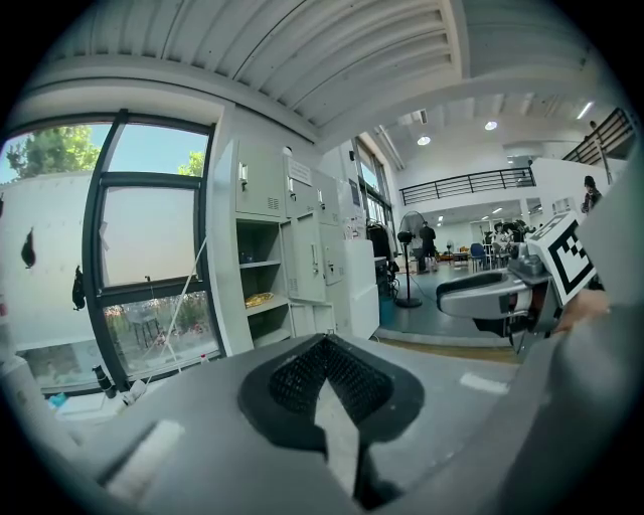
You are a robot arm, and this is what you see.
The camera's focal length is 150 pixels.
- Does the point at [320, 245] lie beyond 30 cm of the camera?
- Yes.
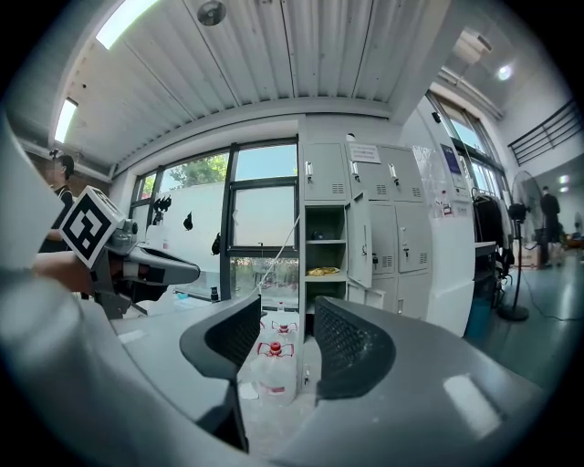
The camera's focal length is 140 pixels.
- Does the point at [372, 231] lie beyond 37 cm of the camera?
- Yes.
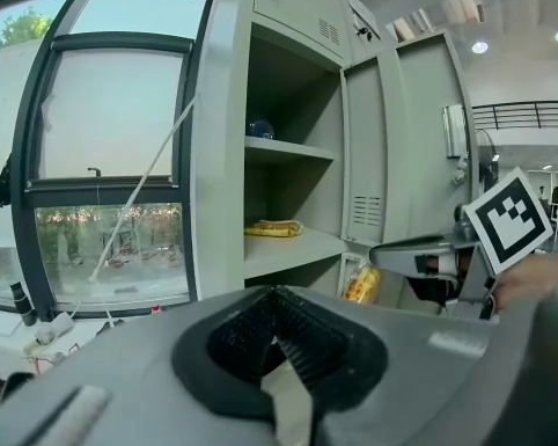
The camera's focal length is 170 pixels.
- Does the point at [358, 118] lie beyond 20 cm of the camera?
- Yes.
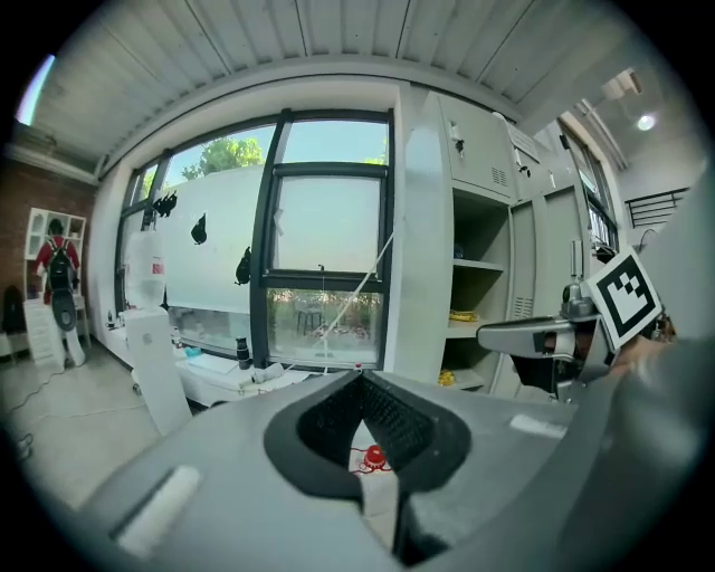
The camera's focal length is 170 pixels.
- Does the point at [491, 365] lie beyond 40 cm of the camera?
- Yes.
